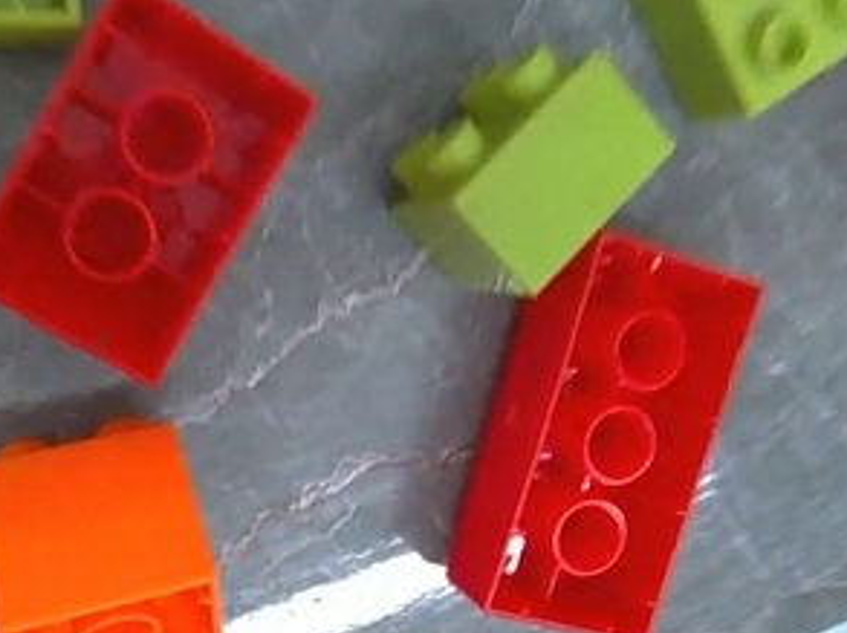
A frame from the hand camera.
Drawing a vertical line through the small red lego seen at <625, 351>, how many of the orange lego seen at <93, 524> and the small red lego seen at <625, 351> lie strictly to its right in the picture: none or one?
[a] none
[b] one
a

If the small red lego seen at <625, 351> were nudged slightly to the right in the image, would the gap between it and the orange lego seen at <93, 524> in the photo shrink?
[a] yes
[b] no
b

